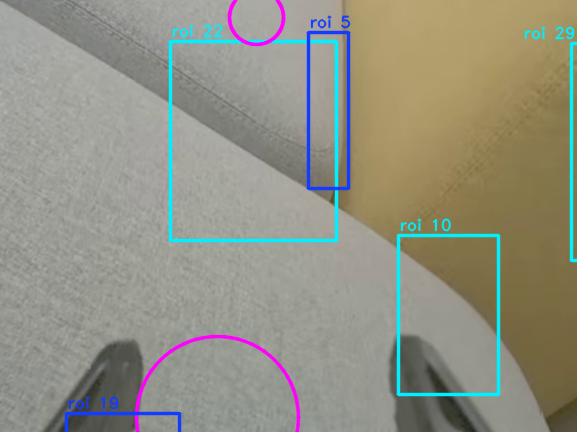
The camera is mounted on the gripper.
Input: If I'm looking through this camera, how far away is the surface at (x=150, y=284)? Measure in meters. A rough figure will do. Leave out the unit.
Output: 0.24
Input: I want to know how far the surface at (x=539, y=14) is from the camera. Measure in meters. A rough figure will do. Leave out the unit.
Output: 0.54
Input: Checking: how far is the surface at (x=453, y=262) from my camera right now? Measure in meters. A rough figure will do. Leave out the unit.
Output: 0.56
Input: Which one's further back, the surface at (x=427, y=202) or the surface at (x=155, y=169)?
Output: surface at (x=427, y=202)
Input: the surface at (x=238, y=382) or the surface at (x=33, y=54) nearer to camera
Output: surface at (x=238, y=382)
